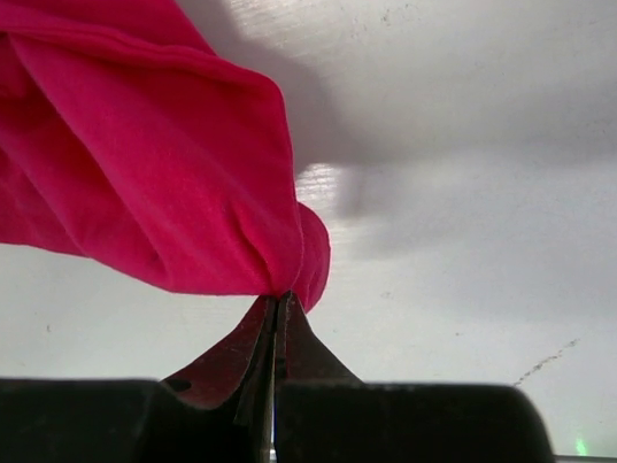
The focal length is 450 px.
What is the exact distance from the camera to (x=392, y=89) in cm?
19.2

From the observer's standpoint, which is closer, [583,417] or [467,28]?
[467,28]

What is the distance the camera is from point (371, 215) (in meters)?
0.220

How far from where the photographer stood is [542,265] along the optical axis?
212 millimetres

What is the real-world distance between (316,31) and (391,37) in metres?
0.030

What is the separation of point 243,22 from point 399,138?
83 millimetres

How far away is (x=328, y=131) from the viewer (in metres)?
0.206

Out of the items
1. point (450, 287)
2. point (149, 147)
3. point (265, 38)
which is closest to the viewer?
point (149, 147)

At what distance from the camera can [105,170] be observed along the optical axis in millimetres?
181

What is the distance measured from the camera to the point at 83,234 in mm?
214

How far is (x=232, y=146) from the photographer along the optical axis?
184 millimetres

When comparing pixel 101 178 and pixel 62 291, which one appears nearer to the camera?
pixel 101 178

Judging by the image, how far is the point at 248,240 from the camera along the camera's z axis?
167 millimetres

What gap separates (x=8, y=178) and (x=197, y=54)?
0.125m

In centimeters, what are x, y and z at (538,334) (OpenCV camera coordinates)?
(11.6, 5.2, 22.8)

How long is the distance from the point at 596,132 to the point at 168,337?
0.256m

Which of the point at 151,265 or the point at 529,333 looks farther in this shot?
the point at 529,333

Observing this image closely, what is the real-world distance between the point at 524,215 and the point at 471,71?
68 mm

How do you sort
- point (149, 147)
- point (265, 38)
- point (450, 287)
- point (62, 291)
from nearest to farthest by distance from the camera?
point (149, 147) < point (265, 38) < point (450, 287) < point (62, 291)

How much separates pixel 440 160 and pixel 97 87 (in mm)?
146

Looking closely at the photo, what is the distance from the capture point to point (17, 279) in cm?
29.9

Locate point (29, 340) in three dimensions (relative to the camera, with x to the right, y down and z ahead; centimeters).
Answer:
(-20.9, 8.1, 32.6)

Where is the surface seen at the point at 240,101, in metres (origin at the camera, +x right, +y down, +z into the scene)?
(-0.029, -0.055, 0.192)
